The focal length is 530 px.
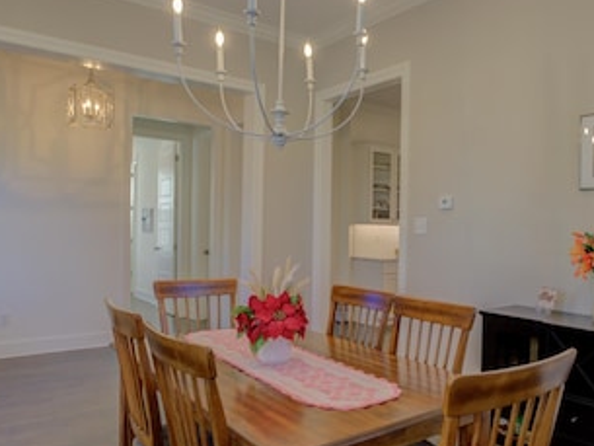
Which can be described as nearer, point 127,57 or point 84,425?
point 84,425

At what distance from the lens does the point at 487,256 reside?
3.14 m

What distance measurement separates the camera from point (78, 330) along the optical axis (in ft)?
17.8

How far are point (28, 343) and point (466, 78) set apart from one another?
14.5ft

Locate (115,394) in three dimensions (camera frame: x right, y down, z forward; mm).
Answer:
(-1234, 1216, 3965)

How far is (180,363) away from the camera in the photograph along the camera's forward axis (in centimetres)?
141

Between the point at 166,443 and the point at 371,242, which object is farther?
the point at 371,242

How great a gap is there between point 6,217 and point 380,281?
3.82 meters

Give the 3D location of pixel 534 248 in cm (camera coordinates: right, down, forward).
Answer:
(136, 15, 285)

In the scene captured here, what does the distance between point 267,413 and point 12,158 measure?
4.49m

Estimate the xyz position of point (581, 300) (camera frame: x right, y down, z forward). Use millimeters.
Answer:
(1505, 413, 2584)

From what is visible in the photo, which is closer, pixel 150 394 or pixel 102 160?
pixel 150 394

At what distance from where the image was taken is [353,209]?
21.4 feet

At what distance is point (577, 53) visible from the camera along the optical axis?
8.74ft

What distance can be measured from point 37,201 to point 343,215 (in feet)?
10.4

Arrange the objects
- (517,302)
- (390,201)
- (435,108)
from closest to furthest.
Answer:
(517,302) → (435,108) → (390,201)

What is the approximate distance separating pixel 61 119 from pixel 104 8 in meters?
1.71

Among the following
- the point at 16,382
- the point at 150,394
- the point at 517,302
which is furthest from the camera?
the point at 16,382

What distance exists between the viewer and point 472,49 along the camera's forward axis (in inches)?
129

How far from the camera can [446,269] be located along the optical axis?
3438 millimetres

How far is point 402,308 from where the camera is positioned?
7.51ft

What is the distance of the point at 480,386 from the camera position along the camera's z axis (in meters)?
1.03

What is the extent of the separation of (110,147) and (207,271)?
6.01 feet
